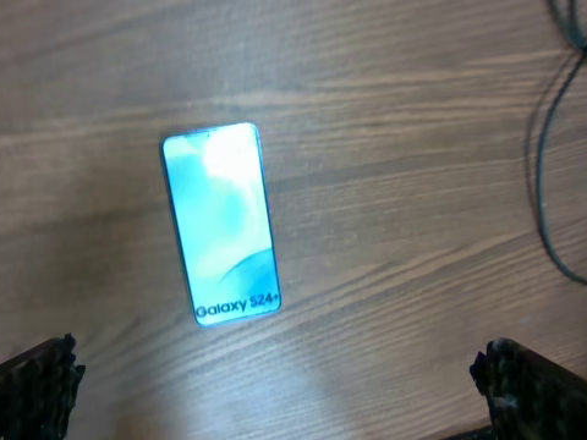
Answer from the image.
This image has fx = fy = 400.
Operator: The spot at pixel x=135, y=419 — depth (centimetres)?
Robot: 33.5 cm
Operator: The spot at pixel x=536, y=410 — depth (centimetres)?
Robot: 8.3 cm
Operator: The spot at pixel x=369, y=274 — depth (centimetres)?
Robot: 36.5 cm
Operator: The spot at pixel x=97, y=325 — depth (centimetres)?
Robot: 31.3 cm
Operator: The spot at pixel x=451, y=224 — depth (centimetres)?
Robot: 37.8 cm
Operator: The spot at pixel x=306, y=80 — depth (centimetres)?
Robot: 32.0 cm
